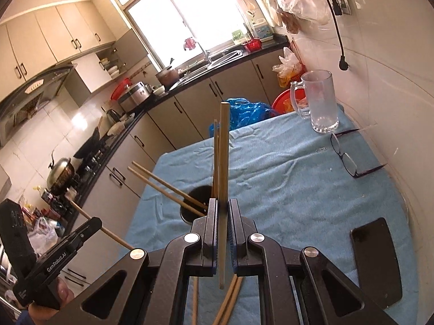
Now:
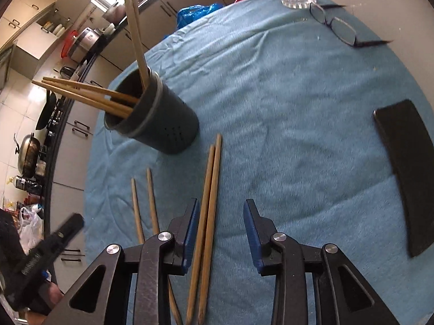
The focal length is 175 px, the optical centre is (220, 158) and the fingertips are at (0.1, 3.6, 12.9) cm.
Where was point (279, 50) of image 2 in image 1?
[301, 179]
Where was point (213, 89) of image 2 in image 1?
[252, 202]
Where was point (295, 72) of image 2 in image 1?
[308, 199]
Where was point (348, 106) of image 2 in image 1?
[335, 227]
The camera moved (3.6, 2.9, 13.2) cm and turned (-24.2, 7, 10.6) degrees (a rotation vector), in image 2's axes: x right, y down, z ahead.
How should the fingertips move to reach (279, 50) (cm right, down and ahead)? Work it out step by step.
Same point in image 1: (301, 179)
Lens distortion: too large to triangulate
Depth by eye: about 20.9 cm
Right of the camera: about 8.8 cm
Down from the camera: about -15.8 cm
Offset = (right, down, depth) - fingertips = (8.8, -15.8, 20.9) - (0.1, 3.6, 12.9) = (8.7, -19.4, 8.0) cm
Between the fingers? no
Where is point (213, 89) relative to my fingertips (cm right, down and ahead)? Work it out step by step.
Same point in image 1: (252, 202)
Lens distortion: too large to triangulate
Depth by eye: about 23.9 cm
Right of the camera: about -1.0 cm
Down from the camera: about -9.9 cm
Offset = (right, down, depth) - fingertips = (-1.0, -9.9, 23.9) - (0.1, 3.6, 12.9) = (-1.1, -13.5, 11.0) cm
Between the fingers? no
